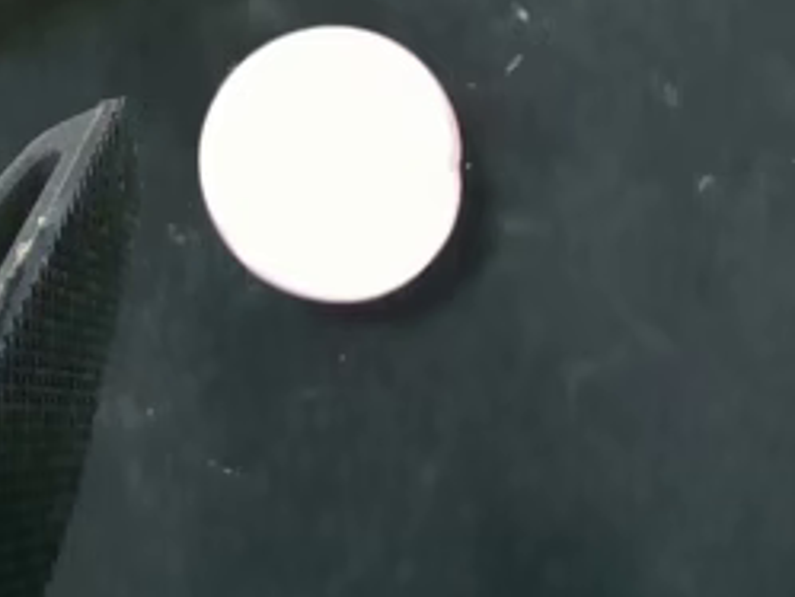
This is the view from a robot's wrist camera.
<question>What's the actual width across the ball, in centimeters? Reply in plain English.</question>
<answer>My estimate is 6.5cm.</answer>
<question>Work out how far the ball is from the camera's viewpoint. (in centimeters) Reply in plain English.</question>
<answer>Roughly 25.0cm from the viewpoint.</answer>
